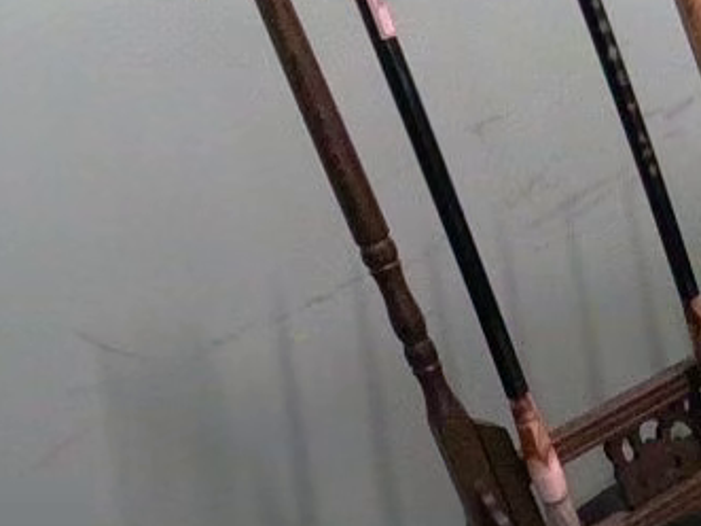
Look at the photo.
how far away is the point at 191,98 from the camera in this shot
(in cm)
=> It's about 35.9 cm away.
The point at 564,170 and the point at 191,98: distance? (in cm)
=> About 18.4 cm.
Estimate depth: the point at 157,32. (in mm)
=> The point at 157,32 sits about 352 mm away.
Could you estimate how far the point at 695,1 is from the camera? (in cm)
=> The camera is 23.7 cm from the point at 695,1.
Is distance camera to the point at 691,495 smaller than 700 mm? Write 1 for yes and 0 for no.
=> 1
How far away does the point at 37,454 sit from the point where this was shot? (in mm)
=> It's 358 mm away.
